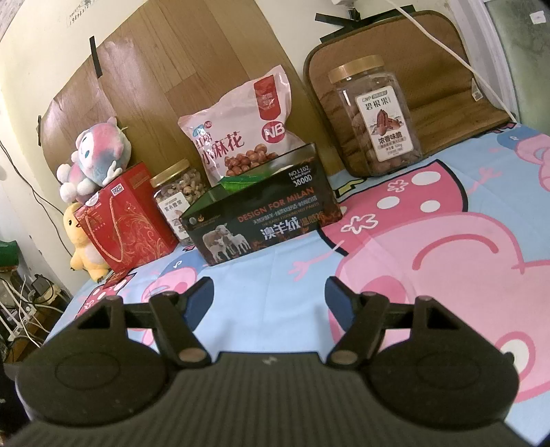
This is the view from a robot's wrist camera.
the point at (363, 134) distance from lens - 32.6 centimetres
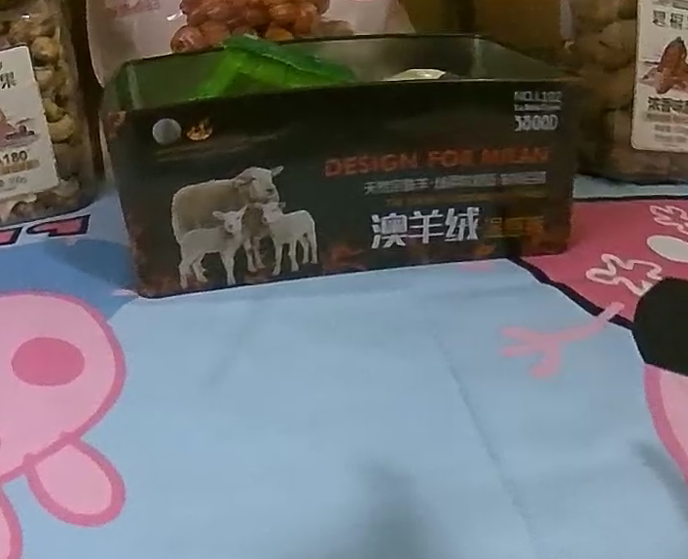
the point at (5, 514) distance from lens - 19.4 centimetres
